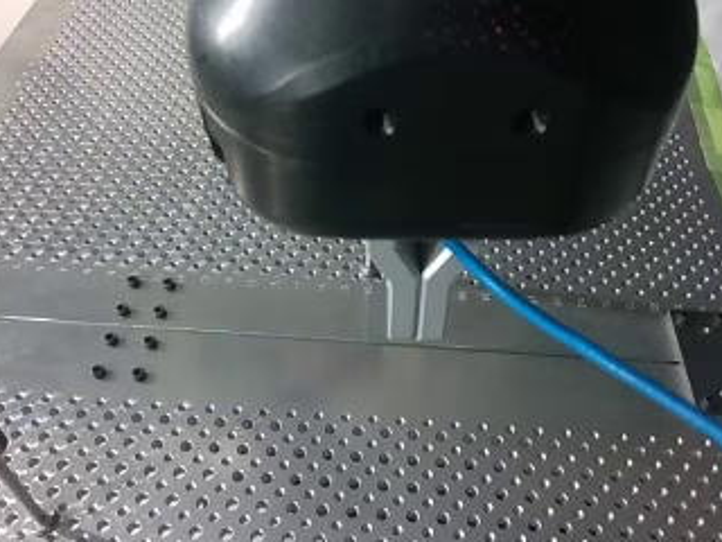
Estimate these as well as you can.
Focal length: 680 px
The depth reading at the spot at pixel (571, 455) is 48 centimeters.
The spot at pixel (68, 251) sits 60 centimeters from the camera.
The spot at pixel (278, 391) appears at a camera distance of 51 centimeters.
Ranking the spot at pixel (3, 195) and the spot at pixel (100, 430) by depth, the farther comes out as the spot at pixel (3, 195).
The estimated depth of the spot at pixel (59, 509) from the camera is 45 centimeters.
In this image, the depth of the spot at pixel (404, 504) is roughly 45 centimeters.
